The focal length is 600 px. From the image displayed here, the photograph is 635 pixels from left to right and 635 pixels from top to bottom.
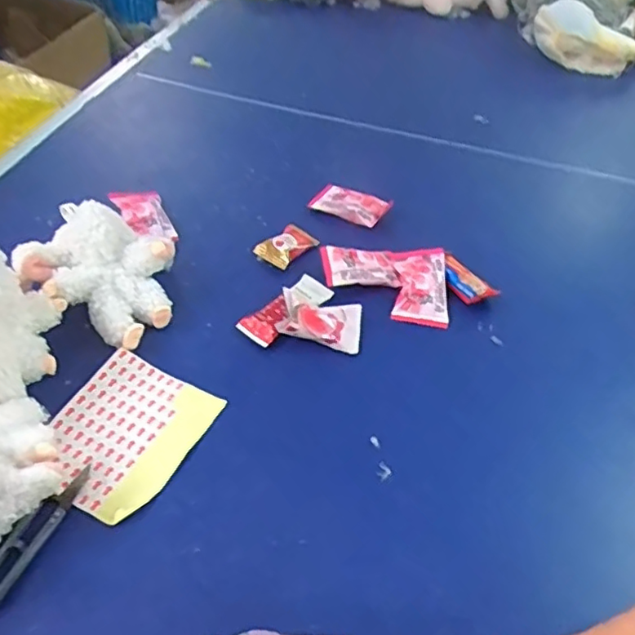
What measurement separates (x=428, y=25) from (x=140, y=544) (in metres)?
0.981

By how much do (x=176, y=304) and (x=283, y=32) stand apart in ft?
2.005

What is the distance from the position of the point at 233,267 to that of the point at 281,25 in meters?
0.570

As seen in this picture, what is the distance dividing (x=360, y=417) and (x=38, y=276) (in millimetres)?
285

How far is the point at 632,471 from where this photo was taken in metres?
0.474

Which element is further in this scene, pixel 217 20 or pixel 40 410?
pixel 217 20

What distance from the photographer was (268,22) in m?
0.975

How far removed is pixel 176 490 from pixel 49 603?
0.099m

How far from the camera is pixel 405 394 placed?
496mm

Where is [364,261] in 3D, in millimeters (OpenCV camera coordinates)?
(44, -53, 567)

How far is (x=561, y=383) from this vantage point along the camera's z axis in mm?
527

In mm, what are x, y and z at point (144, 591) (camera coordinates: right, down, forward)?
(-108, 171, 377)

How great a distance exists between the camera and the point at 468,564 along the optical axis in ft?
1.344

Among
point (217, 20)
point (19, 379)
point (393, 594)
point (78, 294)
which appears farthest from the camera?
point (217, 20)

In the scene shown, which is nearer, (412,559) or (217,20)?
(412,559)

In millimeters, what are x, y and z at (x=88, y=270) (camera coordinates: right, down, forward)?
(-192, -39, 505)

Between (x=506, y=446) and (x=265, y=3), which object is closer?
(x=506, y=446)

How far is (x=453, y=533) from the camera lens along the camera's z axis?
422 millimetres

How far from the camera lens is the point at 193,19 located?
96.0cm

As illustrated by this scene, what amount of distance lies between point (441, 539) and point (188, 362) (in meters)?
0.238

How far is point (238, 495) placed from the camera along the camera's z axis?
0.427 m

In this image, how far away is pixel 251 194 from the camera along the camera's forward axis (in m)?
0.658

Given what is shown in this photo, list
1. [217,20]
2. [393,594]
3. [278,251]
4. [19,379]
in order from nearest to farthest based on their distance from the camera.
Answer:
1. [393,594]
2. [19,379]
3. [278,251]
4. [217,20]
